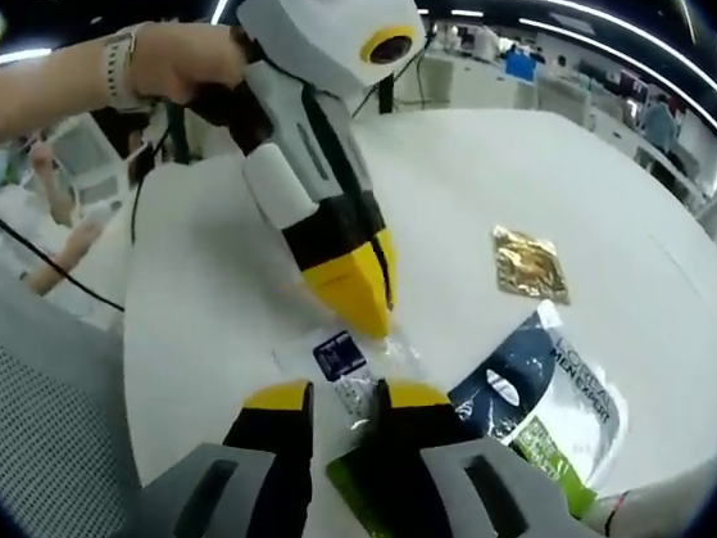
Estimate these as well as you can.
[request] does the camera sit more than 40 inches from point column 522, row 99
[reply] Yep
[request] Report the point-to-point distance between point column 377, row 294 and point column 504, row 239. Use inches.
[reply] 5.7 inches
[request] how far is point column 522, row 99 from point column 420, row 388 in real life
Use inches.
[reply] 98.0 inches
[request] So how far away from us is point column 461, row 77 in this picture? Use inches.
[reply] 81.8 inches
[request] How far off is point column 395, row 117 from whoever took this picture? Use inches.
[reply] 16.2 inches
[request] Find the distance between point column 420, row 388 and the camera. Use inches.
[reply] 3.7 inches
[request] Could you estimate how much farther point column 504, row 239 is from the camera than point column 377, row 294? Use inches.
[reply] 3.3 inches
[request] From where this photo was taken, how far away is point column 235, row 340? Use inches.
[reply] 5.6 inches
